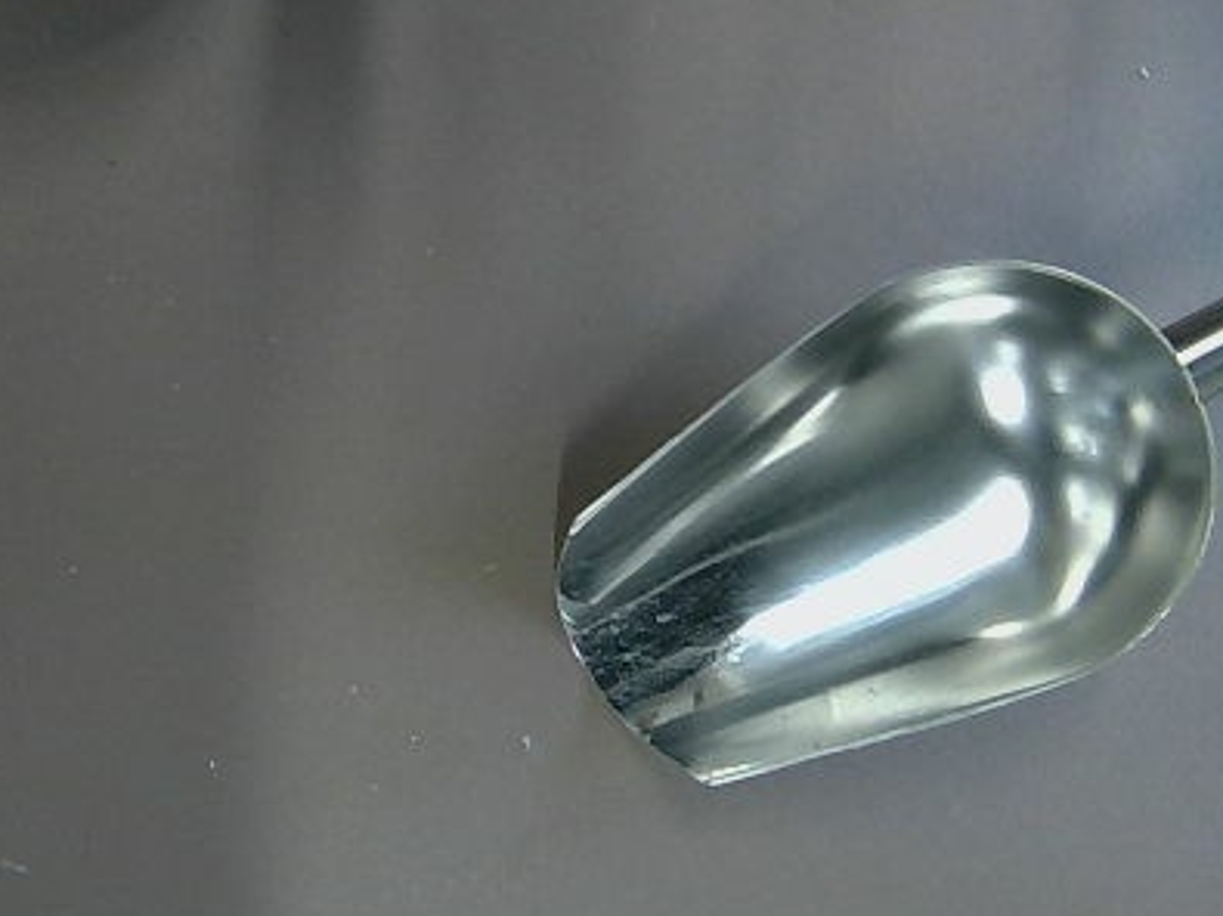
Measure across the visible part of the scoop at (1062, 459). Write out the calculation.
Real span ≈ 9.8 cm
Edges: (997, 263), (1125, 648)
Span in pixels = √((1125 - 997)² + (648 - 263)²) = 406 px
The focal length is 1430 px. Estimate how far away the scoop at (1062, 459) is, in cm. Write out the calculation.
Depth = focal length · real span / span in pixels = 1430 · 9.8 / 406 = 34.5 cm
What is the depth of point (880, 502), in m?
0.357
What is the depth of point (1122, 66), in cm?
38.9
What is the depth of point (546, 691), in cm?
37.7
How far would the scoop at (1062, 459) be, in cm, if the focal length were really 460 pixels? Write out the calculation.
Depth = focal length · real span / span in pixels = 460 · 9.8 / 406 = 11.1 cm
